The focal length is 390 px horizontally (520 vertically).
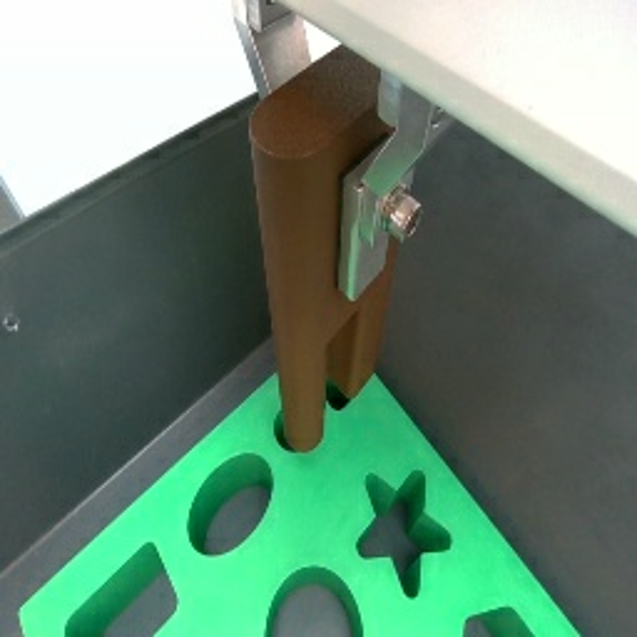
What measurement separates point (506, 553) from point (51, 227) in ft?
0.965

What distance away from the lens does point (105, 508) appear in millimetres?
278

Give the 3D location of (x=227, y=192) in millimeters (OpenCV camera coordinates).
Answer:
(-59, -66, 272)

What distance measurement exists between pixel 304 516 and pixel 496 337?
15.3cm

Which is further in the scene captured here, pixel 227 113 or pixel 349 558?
pixel 227 113

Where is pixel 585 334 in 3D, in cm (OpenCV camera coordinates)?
(16.5, 0.7, 23.1)

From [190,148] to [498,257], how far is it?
20.8 centimetres

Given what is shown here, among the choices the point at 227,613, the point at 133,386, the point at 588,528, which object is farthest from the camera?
the point at 133,386

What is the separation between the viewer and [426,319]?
286mm

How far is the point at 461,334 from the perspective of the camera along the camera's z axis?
27.2cm

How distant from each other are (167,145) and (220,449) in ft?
0.478

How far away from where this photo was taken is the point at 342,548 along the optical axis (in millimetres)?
225

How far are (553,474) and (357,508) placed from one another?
125 millimetres

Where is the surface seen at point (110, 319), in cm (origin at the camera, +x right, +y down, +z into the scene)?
(-12.9, 0.1, 24.9)

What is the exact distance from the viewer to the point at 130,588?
240 millimetres

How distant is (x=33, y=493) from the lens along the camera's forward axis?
25.4 centimetres

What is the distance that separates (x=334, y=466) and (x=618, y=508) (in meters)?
0.165

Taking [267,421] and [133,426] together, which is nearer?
[267,421]

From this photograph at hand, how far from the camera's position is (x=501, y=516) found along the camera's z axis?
0.847 ft

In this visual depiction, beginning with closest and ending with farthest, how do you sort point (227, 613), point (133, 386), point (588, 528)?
point (227, 613) < point (588, 528) < point (133, 386)

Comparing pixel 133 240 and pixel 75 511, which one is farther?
pixel 75 511

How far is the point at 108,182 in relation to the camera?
8.76 inches

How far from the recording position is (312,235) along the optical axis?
126 millimetres
